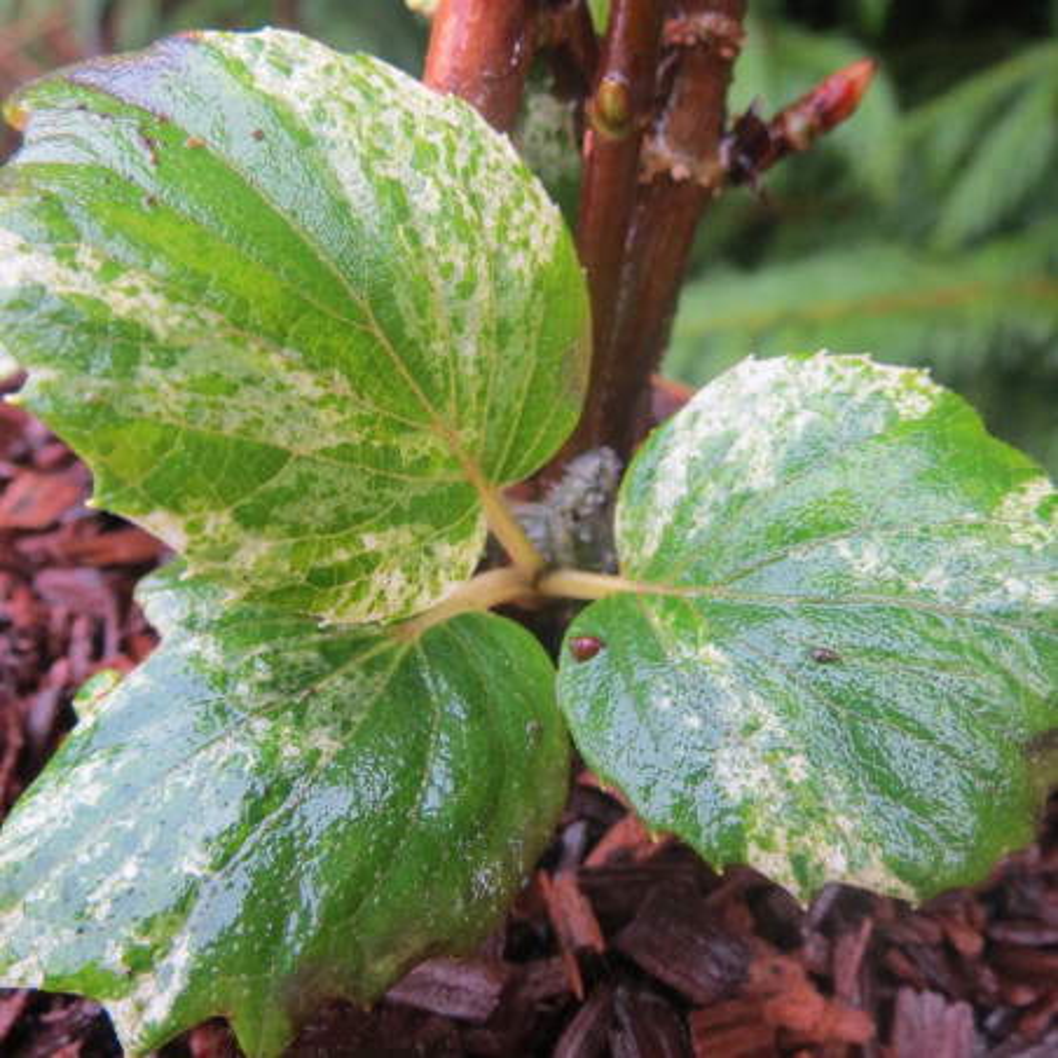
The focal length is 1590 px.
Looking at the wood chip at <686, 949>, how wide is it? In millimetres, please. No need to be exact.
Measured across, the wood chip at <686, 949> comes to 15 millimeters.

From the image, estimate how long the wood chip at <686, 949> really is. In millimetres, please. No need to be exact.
A ruler laid along the wood chip at <686, 949> would read about 24 millimeters.

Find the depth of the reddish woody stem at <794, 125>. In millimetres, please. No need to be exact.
The reddish woody stem at <794, 125> lies at roughly 299 millimeters from the camera.

